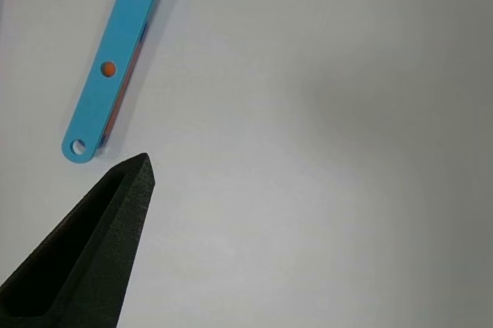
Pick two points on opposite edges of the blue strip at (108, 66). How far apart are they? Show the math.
True size ≈ 2.1 cm
Edge pixels: (94, 61), (128, 73)
Apparent size = √((128 - 94)² + (73 - 61)²) = 36 px
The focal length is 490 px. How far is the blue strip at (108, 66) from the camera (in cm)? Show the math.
Depth = focal length × true size / apparent size = 490 × 2.1 / 36 = 28.6 cm
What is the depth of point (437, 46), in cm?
28.9
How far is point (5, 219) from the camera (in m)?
0.315
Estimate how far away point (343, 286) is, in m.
0.307
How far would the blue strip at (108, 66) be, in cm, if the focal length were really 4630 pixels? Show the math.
Depth = focal length × true size / apparent size = 4630 × 2.1 / 36 = 270.1 cm
